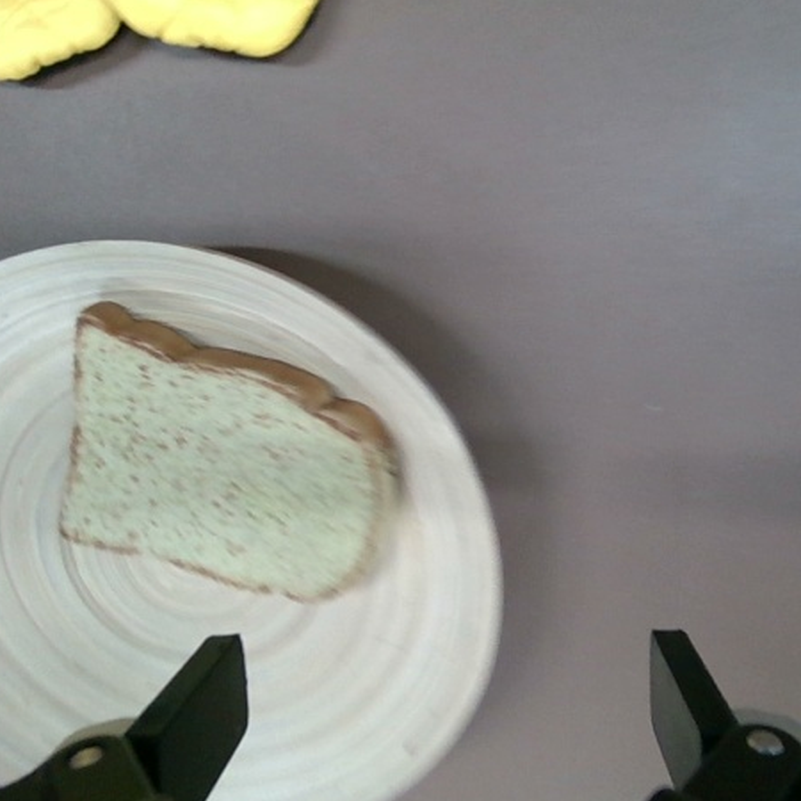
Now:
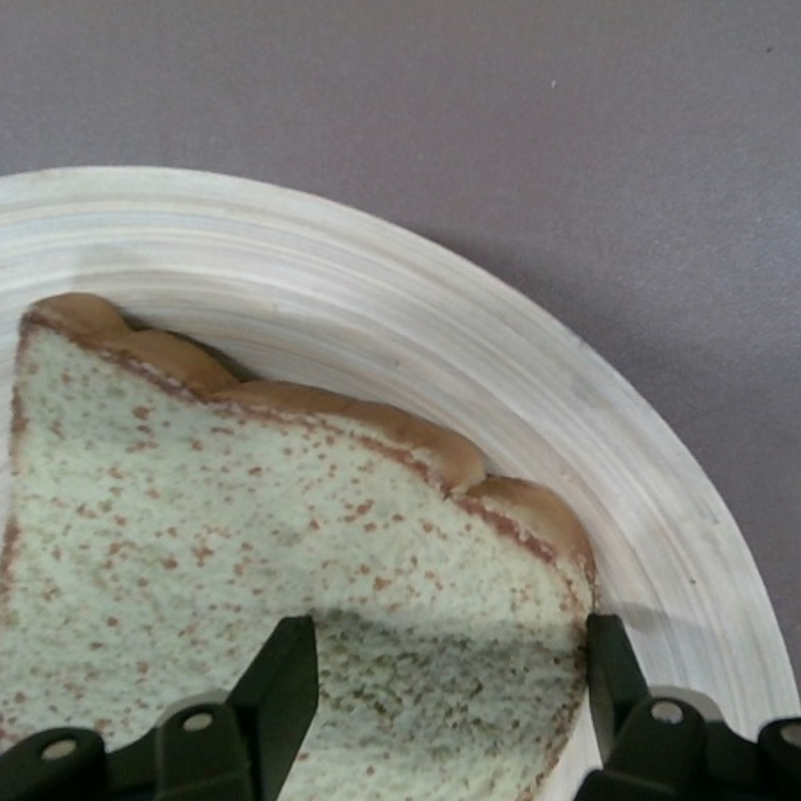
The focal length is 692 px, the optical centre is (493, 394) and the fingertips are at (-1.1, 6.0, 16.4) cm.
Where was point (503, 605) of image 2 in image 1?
[338, 465]
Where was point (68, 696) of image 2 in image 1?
[113, 520]
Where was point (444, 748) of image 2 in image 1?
[315, 542]
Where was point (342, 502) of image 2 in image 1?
[252, 414]
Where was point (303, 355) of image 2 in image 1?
[228, 334]
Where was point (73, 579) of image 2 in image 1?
[112, 456]
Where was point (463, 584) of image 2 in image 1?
[317, 455]
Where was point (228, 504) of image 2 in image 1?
[193, 415]
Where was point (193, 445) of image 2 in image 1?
[171, 385]
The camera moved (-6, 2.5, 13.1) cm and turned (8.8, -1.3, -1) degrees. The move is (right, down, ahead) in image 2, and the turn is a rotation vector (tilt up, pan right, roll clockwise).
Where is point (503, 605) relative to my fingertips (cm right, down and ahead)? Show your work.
Match in image 1: (338, 465)
Lens distortion: small
Without the rotation = (338, 465) rotated by (-8.8, 1.3, 1) degrees = (348, 572)
Shift in x = 348 - 503 = -155 px
Pixels from centre = 348 - 493 = -145 px
Depth = (focal length * move right - pixels from centre * move ahead) / shift = (692 * (-6) - (-145) * 13.1) / (-155) = (-4152 - (-1899.5)) / (-155) = -2252.5 / (-155) = 14.5 cm
Right of the camera = (x - centre x) * depth / focal length = (503 - 493) * 14.5 / 692 = 0.2 cm
Down from the camera = (y - centre y) * depth / focal length = (605 - 394) * 14.5 / 692 = 4.4 cm
Offset = (right, down, depth) - fingertips = (0.2, 4.4, 14.5) - (-1.1, 6.0, 16.4) = (1.3, -1.6, -1.9) cm
Between the fingers? maybe
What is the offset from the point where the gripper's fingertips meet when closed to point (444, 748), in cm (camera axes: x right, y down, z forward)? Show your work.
Match in image 1: (315, 542)
Lens distortion: small
Without the rotation = (315, 542) rotated by (-8.8, 1.3, 1) degrees = (320, 653)
Shift in x = 320 - 444 = -124 px
Pixels from centre = 320 - 493 = -173 px
Depth = (focal length * move right - pixels from centre * move ahead) / shift = (692 * (-6) - (-173) * 13.1) / (-124) = (-4152 - (-2266.3)) / (-124) = -1885.7 / (-124) = 15.2 cm
Right of the camera = (x - centre x) * depth / focal length = (444 - 493) * 15.2 / 692 = -1.1 cm
Down from the camera = (y - centre y) * depth / focal length = (748 - 394) * 15.2 / 692 = 7.8 cm
Offset = (right, down, depth) - fingertips = (-1.1, 7.8, 15.2) - (-1.1, 6.0, 16.4) = (0.0, 1.8, -1.2) cm
Between the fingers? maybe
